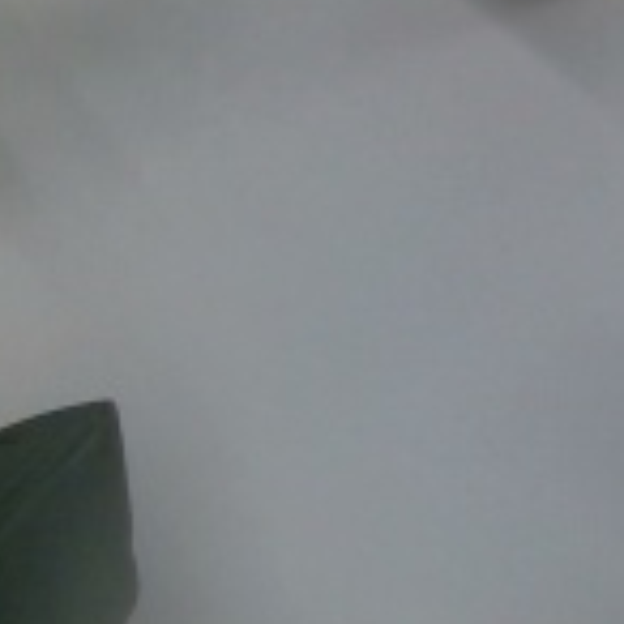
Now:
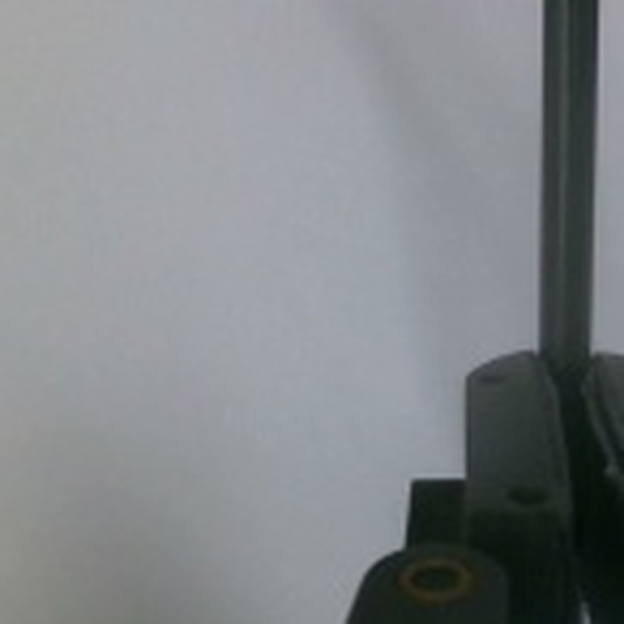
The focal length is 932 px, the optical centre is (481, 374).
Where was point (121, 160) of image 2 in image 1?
[191, 509]
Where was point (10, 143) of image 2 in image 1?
hidden
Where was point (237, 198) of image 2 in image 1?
[285, 528]
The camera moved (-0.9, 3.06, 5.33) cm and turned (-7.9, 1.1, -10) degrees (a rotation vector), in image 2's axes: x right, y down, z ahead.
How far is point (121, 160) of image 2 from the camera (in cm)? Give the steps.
Same point in image 1: (191, 509)
Lens distortion: small
Without the rotation = (191, 509) rotated by (7.9, -1.1, 10) degrees = (165, 327)
Parallax in y = 327 − 160 = 167 px
Pixels from centre = 327 − 374 = -47 px
Depth = (focal length × move down − pixels from centre × move ahead) ÷ parallax = (932 × 3.06 − (-47) × 5.33) ÷ 167 = (2851.92 − (-250.51)) ÷ 167 = 3102.43 ÷ 167 = 18.6 cm
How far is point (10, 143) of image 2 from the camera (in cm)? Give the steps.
Same point in image 1: hidden, so can't triangulate
Estimated depth ≈ 18.8 cm
